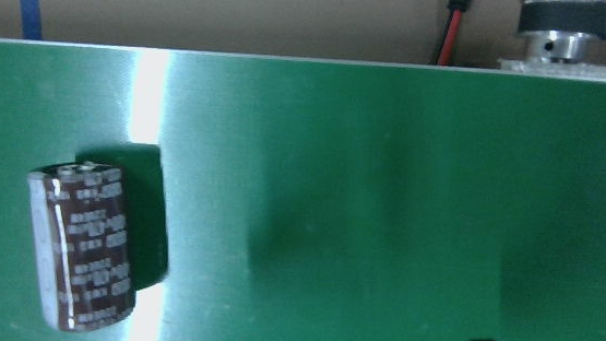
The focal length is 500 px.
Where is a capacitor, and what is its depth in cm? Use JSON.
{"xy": [78, 204], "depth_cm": 16.7}
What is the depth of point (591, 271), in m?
0.162
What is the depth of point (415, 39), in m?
0.220
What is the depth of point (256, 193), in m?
0.176
